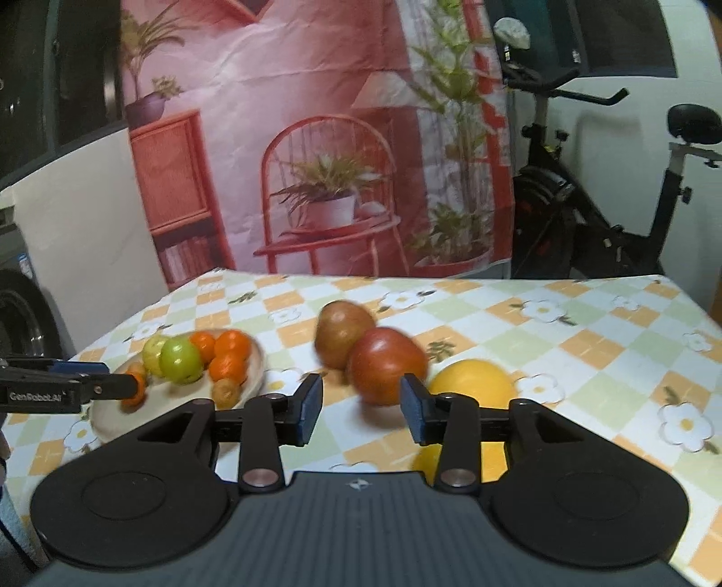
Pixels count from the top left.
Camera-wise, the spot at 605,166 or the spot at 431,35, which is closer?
the spot at 431,35
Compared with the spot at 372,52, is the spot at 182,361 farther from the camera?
no
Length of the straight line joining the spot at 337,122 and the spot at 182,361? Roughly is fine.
0.81 meters
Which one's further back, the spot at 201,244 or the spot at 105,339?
the spot at 201,244
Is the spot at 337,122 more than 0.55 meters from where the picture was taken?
yes
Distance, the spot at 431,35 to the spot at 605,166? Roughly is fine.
0.85 meters
